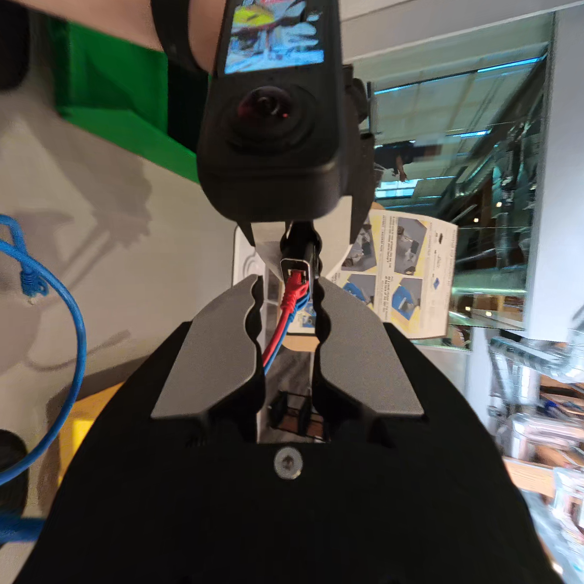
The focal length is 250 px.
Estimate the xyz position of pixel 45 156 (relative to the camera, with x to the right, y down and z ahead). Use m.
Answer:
(-0.250, -0.138, 0.249)

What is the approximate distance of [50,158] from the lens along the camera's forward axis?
252 mm

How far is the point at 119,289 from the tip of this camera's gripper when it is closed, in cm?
29.4

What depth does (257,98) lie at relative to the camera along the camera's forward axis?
0.221 feet

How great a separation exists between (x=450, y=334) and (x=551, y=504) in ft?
6.795

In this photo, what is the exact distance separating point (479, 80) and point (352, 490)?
5.159 meters

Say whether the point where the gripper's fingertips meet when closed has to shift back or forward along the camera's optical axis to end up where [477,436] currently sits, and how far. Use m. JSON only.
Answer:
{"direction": "back", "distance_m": 0.087}

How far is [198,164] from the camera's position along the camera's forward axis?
0.068m

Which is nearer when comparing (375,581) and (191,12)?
(375,581)

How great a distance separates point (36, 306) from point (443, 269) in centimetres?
72.9

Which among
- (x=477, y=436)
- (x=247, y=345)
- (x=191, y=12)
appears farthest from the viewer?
(x=191, y=12)

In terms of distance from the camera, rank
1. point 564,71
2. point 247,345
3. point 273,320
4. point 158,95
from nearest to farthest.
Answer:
point 247,345, point 158,95, point 273,320, point 564,71

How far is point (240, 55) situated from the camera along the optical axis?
0.081 meters

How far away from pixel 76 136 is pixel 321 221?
30.5 cm

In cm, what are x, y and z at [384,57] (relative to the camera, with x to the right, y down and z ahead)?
(103.7, -262.2, 274.4)

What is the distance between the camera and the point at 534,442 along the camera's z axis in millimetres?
2588

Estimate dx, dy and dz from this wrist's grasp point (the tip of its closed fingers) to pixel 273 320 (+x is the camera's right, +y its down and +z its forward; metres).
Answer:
(-0.058, 0.101, 0.665)

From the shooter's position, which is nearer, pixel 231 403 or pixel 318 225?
pixel 231 403

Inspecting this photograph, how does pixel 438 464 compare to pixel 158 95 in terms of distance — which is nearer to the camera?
pixel 438 464

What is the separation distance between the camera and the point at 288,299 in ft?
0.561

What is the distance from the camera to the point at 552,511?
2.081 metres

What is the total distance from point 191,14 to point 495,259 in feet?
17.584

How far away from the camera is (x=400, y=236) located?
0.546 meters

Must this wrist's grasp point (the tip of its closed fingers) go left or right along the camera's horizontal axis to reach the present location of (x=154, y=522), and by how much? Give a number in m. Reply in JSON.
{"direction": "left", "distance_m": 0.022}

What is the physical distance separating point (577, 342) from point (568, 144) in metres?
1.726

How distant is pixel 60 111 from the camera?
10.07 inches

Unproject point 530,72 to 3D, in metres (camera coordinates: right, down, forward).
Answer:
(3.131, -2.879, 3.214)
